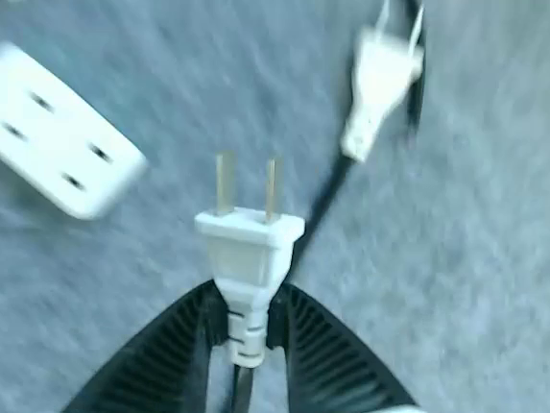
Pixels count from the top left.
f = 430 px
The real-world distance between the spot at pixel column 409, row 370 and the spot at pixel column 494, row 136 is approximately 0.097 metres.
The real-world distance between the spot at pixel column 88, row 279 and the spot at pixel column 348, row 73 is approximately 0.120 metres.
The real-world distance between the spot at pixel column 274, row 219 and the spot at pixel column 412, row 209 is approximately 0.080 metres.
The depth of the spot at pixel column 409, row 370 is 0.169 metres.
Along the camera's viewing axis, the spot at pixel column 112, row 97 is 0.153 metres out.
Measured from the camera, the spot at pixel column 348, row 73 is 0.162 metres away.
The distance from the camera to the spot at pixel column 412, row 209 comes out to 0.167 metres.
